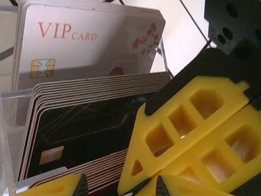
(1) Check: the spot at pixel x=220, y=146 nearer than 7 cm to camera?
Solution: no
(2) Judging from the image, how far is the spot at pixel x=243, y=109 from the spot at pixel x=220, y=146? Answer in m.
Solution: 0.015 m
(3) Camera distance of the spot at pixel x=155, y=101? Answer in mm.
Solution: 112 mm
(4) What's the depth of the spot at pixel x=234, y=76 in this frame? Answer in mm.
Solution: 103 mm
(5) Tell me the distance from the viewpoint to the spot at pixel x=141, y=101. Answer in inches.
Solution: 5.3 in
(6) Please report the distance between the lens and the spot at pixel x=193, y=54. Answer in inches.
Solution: 12.2 in
